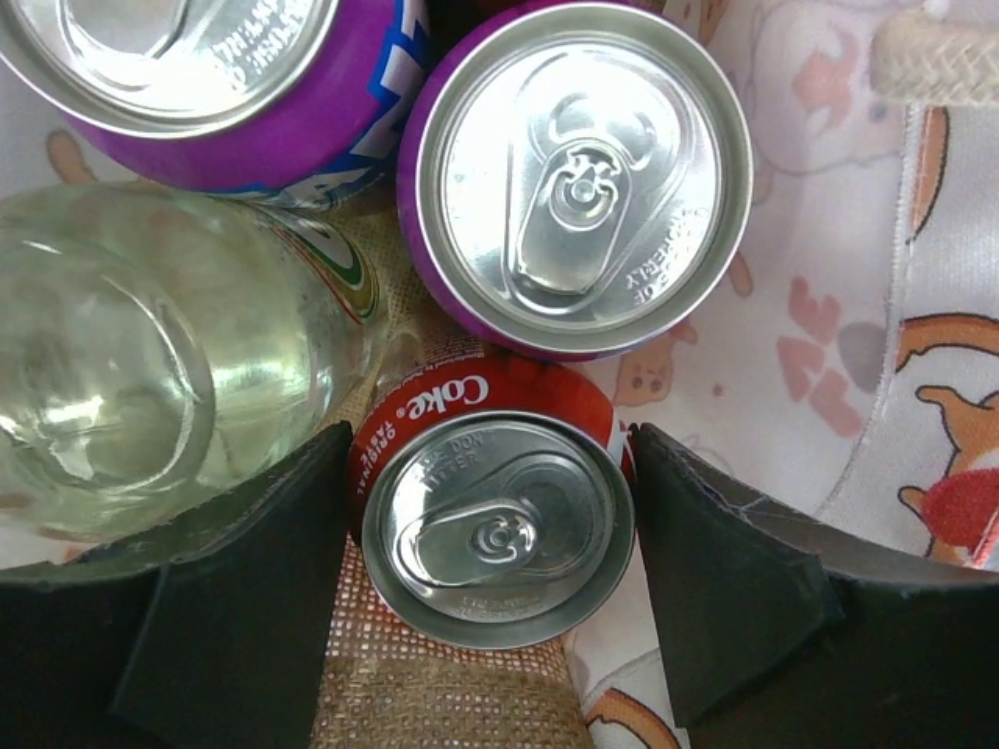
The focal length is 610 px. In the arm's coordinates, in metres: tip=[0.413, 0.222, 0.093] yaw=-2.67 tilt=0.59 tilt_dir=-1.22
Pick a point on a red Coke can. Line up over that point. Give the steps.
Red Coke can: at (497, 539)
Where the gripper would land: (491, 445)
Offset right in the picture: about -0.003 m
Offset up in the picture: about -0.001 m
Picture right, in the arm's axes = (cos(yaw), sin(yaw)) = (cos(-2.67), sin(-2.67)) = (-0.891, -0.454)
Picture up, in the arm's axes = (-sin(yaw), cos(yaw)) = (0.454, -0.891)
Move = offset right * picture right + offset up * picture up = -0.003 * (-0.891, -0.454) + (-0.001) * (0.454, -0.891) = (0.002, 0.002) m
Target = tip + move = (0.413, 0.222) + (0.002, 0.002) = (0.415, 0.224) m
Length of the move = sqrt(0.002^2 + 0.002^2) = 0.003 m
Lined up to begin with (within 0.02 m)? 0.003 < 0.02, so yes
